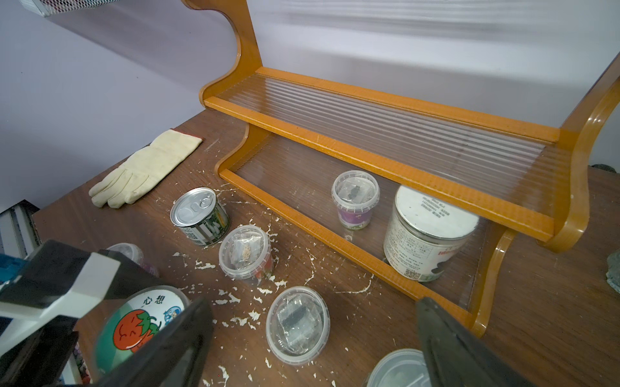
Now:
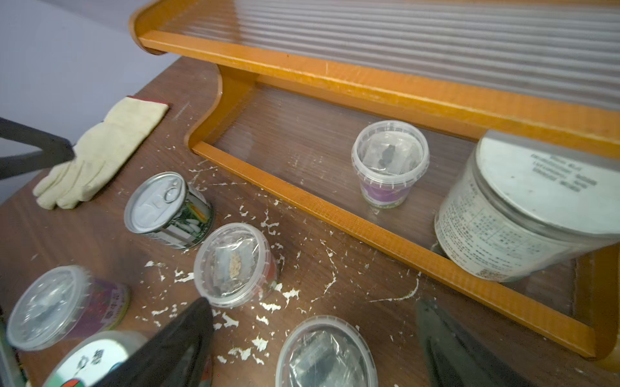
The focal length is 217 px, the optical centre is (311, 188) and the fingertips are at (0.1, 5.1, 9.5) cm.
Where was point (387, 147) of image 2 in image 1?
[354, 187]
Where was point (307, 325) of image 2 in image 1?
[290, 289]
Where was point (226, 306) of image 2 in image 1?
[238, 277]
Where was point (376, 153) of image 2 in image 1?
[347, 190]
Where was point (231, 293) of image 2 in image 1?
[242, 268]
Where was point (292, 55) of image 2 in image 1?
[298, 128]
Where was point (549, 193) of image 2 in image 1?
[425, 217]
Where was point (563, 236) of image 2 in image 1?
[430, 239]
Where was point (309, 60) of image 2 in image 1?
[309, 132]
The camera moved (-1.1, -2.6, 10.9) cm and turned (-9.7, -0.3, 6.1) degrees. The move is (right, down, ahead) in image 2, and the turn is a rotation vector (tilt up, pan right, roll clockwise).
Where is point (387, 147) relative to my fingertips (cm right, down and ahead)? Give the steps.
In image 1: (354, 187)
Lens distortion: small
With the camera's turn undone = (354, 187) rotated by (9.7, 0.3, -6.1) degrees = (354, 145)
Parallax in x = 354 − 387 = -33 px
Pixels from centre = 354 − 311 = 43 px
Depth = (focal length × move right − pixels from centre × move ahead) / parallax = (217 × (-1.1) − 43 × 10.9) / (-33) = (-238.7 − 468.7) / (-33) = -707.4 / (-33) = 21.4 cm
Right of the camera ≈ 7.5 cm
Down from the camera ≈ -3.7 cm
From the fingertips = (right, down, depth) − fingertips = (7.5, -3.7, 21.4) − (0.1, 5.1, 9.5) = (7.4, -8.8, 11.9) cm
If I closed now, would that point be between the fingertips? no
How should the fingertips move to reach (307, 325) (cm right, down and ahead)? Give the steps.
In image 1: (290, 289)
Lens distortion: small
With the camera's turn undone = (290, 289) rotated by (9.7, 0.3, -6.1) degrees = (301, 249)
Parallax in y = 249 − 325 = -76 px
Pixels from centre = 249 − 188 = 61 px
Depth = (focal length × move down − pixels from centre × move ahead) / parallax = (217 × (-2.6) − 61 × 10.9) / (-76) = (-564.2 − 664.9) / (-76) = -1229.1 / (-76) = 16.2 cm
Right of the camera ≈ -0.3 cm
Down from the camera ≈ 9.6 cm
From the fingertips = (right, down, depth) − fingertips = (-0.3, 9.6, 16.2) − (0.1, 5.1, 9.5) = (-0.4, 4.5, 6.7) cm
If I closed now, would that point be between the fingertips? no
